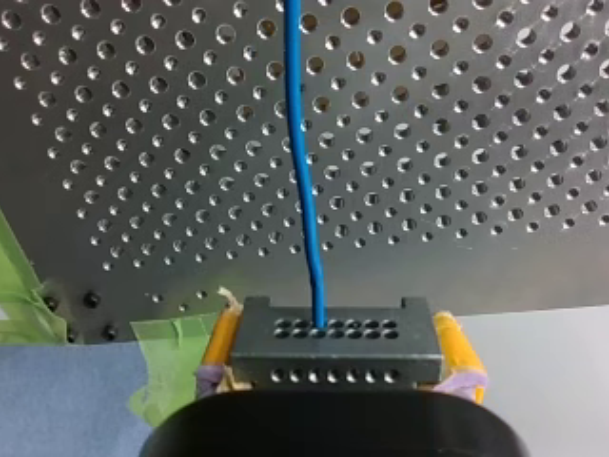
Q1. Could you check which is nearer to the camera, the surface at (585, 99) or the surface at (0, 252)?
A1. The surface at (585, 99)

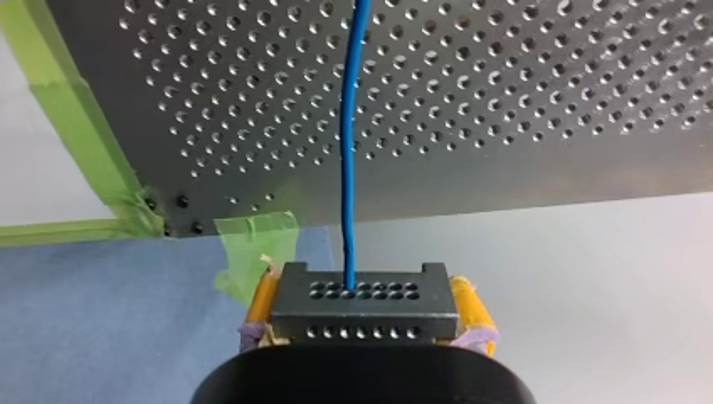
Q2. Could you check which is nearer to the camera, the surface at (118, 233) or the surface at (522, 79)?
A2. The surface at (522, 79)

